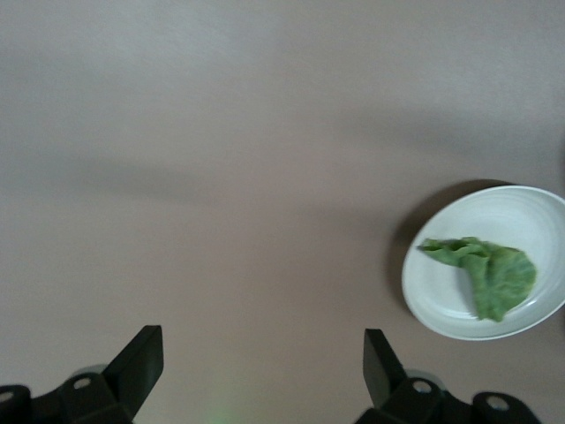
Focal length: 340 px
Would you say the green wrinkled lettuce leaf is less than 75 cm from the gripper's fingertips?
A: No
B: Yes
B
